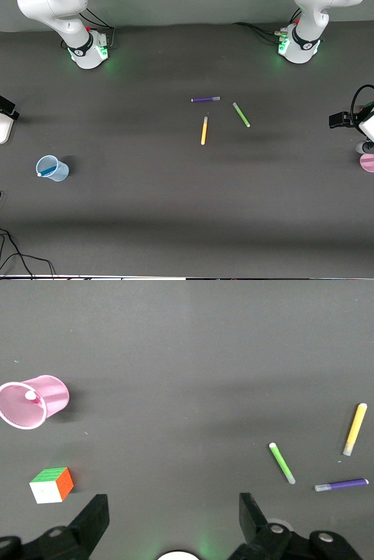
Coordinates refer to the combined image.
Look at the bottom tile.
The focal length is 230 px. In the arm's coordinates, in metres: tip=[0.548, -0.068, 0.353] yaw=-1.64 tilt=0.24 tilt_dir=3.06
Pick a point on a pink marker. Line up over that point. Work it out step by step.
Pink marker: pixel (31, 396)
Going straight down, the gripper lands at: (184, 397)
Error right in the image ≈ -0.265 m
Error up in the image ≈ 0.032 m
Image right, in the arm's axes = (cos(yaw), sin(yaw)) = (cos(-1.64), sin(-1.64)) = (-0.069, -0.998)
Image up, in the arm's axes = (-sin(yaw), cos(yaw)) = (0.998, -0.069)
Move = error right * image right + error up * image up = -0.265 * (-0.069, -0.998) + 0.032 * (0.998, -0.069) = (0.050, 0.262) m
Goal = tip + move = (0.548, -0.068) + (0.050, 0.262) = (0.598, 0.194) m
Length of the move = sqrt(0.050^2 + 0.262^2) = 0.267 m
Lined up to begin with (within 0.02 m)? 0.267 >= 0.02, so no
